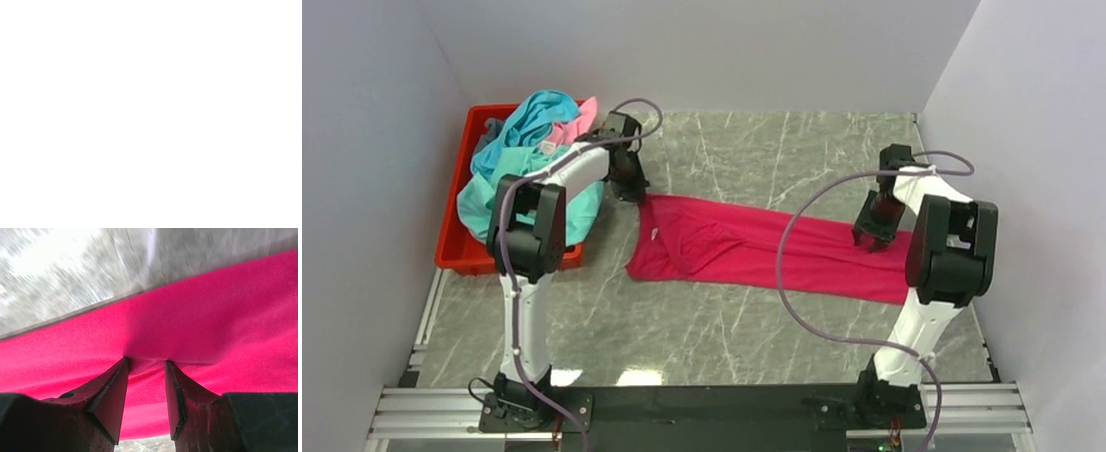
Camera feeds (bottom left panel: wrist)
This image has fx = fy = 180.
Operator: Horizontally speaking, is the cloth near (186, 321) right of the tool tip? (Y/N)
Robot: Y.
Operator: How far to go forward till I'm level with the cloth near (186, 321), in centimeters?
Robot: 0.8
